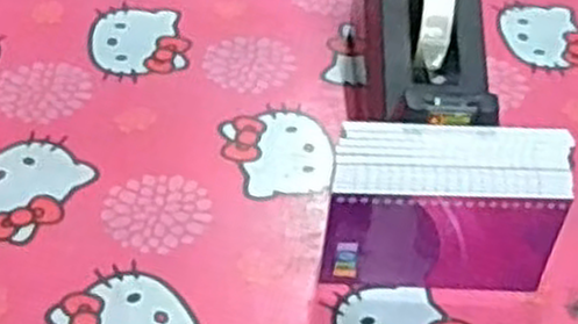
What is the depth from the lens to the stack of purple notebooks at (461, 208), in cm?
52.4
